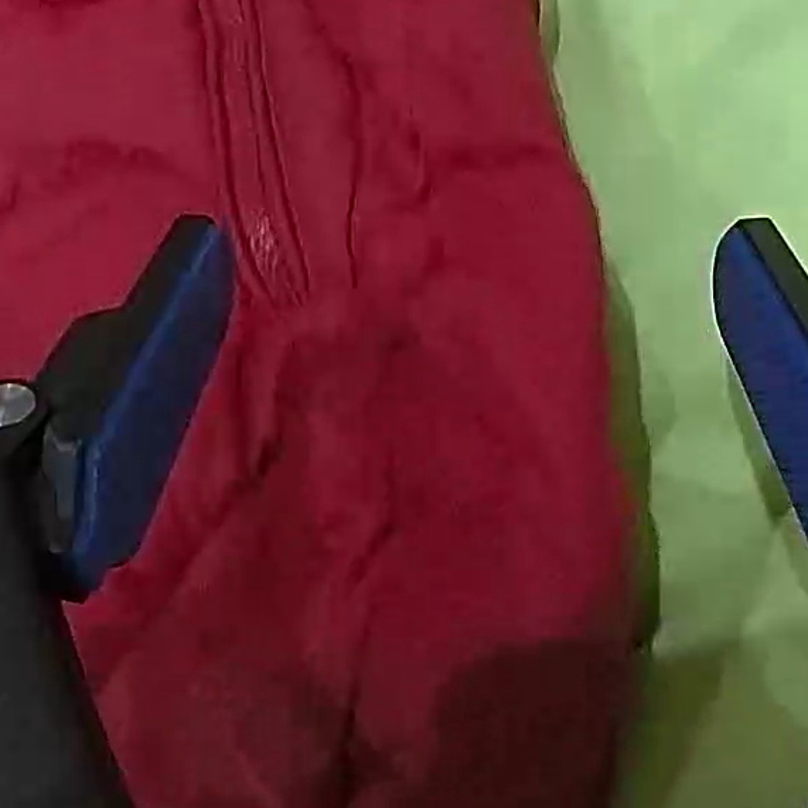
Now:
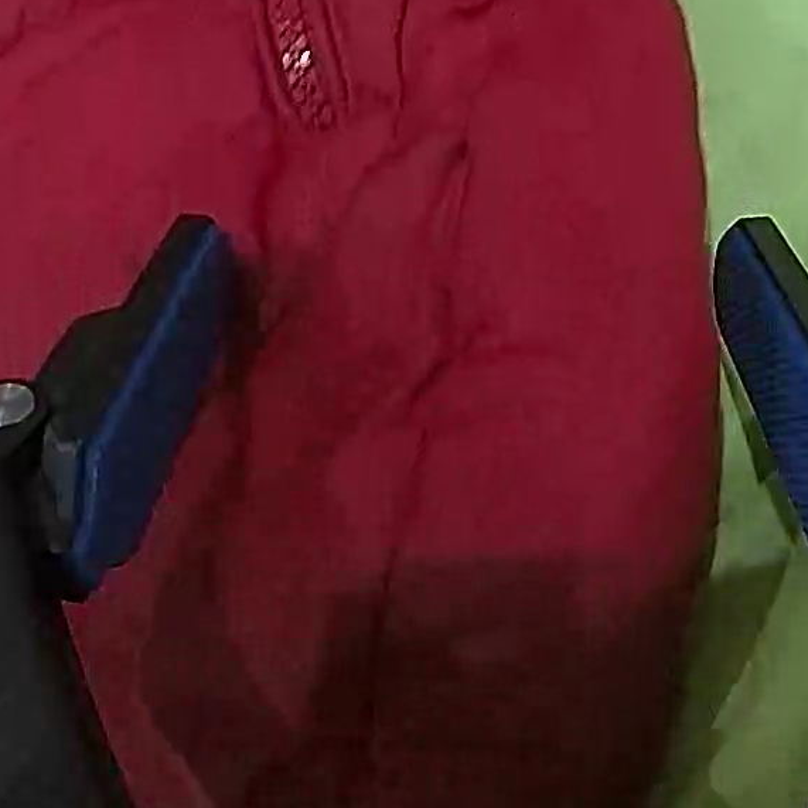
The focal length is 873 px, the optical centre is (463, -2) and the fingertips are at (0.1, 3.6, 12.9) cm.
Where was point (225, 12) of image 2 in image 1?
[197, 190]
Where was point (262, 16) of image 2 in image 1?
[230, 195]
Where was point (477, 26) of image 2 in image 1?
[416, 218]
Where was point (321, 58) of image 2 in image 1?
[283, 241]
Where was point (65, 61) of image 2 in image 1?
[58, 235]
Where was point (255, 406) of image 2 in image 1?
[246, 551]
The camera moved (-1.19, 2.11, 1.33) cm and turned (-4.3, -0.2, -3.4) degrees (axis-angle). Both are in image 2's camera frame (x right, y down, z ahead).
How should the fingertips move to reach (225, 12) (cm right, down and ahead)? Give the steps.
In image 1: (197, 190)
Lens distortion: too large to triangulate
Depth by eye: about 16.6 cm
Right of the camera = (x - centre x) * depth / focal length = (225 - 463) * 16.6 / 873 = -4.5 cm
Down from the camera = (y - centre y) * depth / focal length = (12 - (-2)) * 16.6 / 873 = 0.3 cm
Offset = (right, down, depth) - fingertips = (-4.5, 0.3, 16.6) - (0.1, 3.6, 12.9) = (-4.6, -3.3, 3.7) cm
Between the fingers? no
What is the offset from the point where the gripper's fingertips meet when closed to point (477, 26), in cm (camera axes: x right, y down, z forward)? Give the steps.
In image 1: (416, 218)
Lens distortion: small
Without the rotation = (416, 218) rotated by (4.3, 0.2, 3.4) degrees = (409, 146)
Shift in y = 146 - 26 = 120 px
Pixels from centre = 146 - (-2) = 148 px
Depth = (focal length * move down - pixels from centre * move ahead) / shift = (873 * 2.11 - 148 * 1.33) / 120 = (1842.03 - 196.84) / 120 = 1645.19 / 120 = 13.7 cm
Right of the camera = (x - centre x) * depth / focal length = (477 - 463) * 13.7 / 873 = 0.2 cm
Down from the camera = (y - centre y) * depth / focal length = (26 - (-2)) * 13.7 / 873 = 0.4 cm
Offset = (right, down, depth) - fingertips = (0.2, 0.4, 13.7) - (0.1, 3.6, 12.9) = (0.1, -3.2, 0.8) cm
Between the fingers? no
